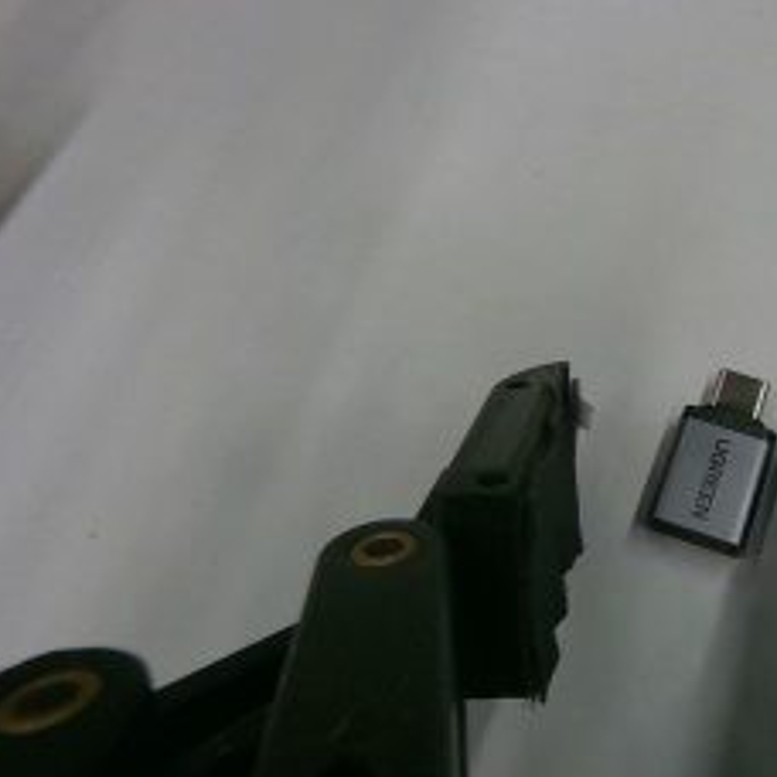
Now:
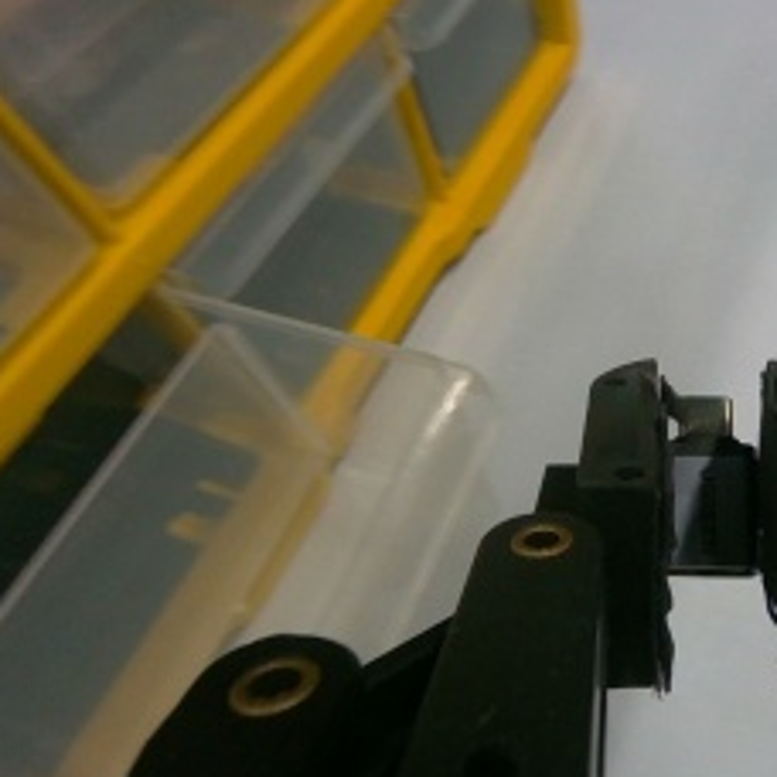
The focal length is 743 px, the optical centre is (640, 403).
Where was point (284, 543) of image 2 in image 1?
out of view
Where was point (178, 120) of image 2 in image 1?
out of view
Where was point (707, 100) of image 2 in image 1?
out of view
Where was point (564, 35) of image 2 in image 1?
out of view
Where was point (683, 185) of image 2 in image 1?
out of view
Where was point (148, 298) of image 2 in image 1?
out of view
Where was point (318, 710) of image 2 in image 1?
on the gripper
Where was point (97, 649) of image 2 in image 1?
out of view
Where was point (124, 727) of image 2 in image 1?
out of view
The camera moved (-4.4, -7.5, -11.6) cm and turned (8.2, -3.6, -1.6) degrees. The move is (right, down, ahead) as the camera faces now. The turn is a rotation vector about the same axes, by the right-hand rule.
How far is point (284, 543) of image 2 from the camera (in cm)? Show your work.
Match in image 1: out of view, so can't triangulate
Depth ≈ 25.4 cm
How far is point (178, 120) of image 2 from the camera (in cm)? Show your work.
Match in image 1: out of view, so can't triangulate
Depth ≈ 18.8 cm
